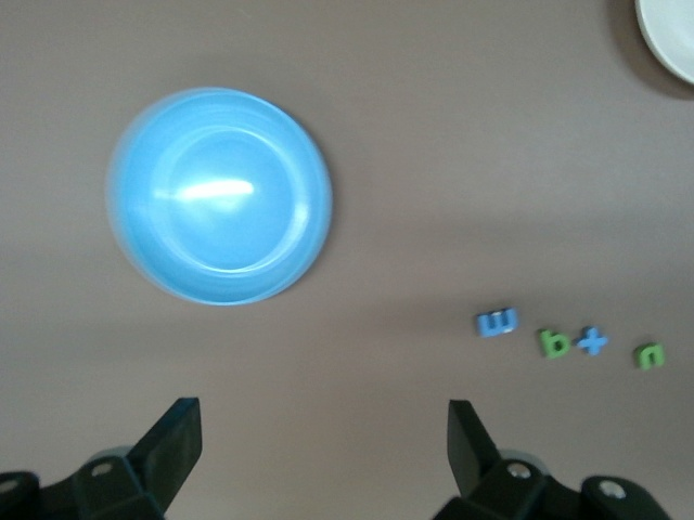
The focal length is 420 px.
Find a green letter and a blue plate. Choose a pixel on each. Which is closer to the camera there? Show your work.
Green letter: at (555, 343), depth ≈ 45.0 cm
Blue plate: at (220, 199), depth ≈ 40.8 cm
Depths: 40.8 < 45.0
Closer: blue plate
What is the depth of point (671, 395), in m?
0.461
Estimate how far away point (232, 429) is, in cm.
45.1
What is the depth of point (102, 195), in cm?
41.1
